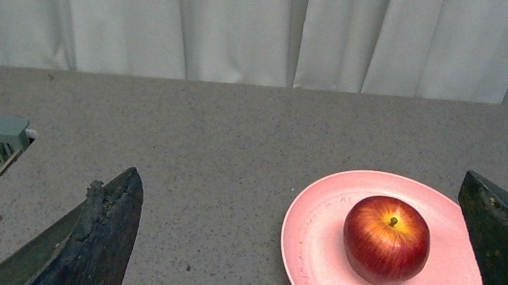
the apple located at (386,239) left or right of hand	right
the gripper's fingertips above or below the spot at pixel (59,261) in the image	above
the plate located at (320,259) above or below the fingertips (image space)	below
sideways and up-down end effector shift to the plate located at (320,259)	right 5 centimeters, then down 27 centimeters
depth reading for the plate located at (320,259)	40 centimeters
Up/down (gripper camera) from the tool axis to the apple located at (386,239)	down
